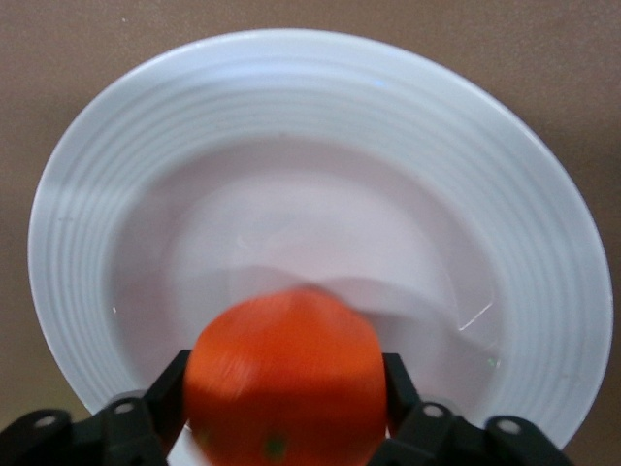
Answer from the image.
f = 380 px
Query: Where is the plate at (543, 243) left-right relative to the gripper fingers, and how far (cm)? Return JSON. Use signs: + is right.
Result: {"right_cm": 8.5}
Query: What is the fingertip distance to the orange at (285, 374) (cm)? Return JSON.
Result: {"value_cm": 5.3}
Query: Vertical offset of the plate at (543, 243) w.r.t. gripper axis, tool frame. I need it in cm. Return JSON. Use signs: + is down.
Result: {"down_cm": -6.4}
